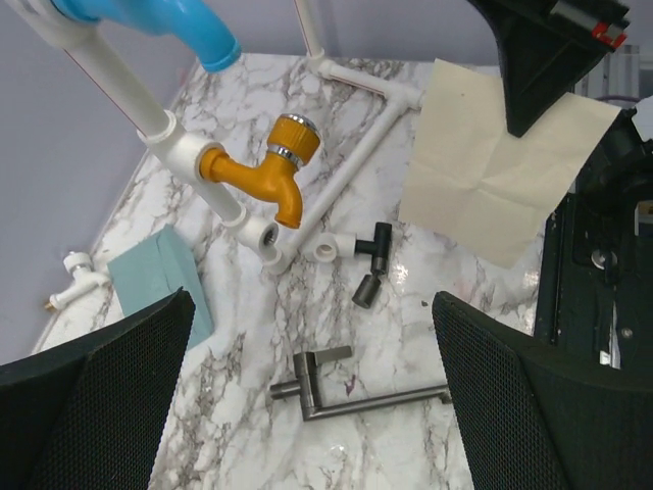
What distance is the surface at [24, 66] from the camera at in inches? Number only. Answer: 21.7
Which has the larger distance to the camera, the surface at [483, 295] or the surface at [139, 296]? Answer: surface at [139, 296]
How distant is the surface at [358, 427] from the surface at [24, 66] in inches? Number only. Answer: 26.2
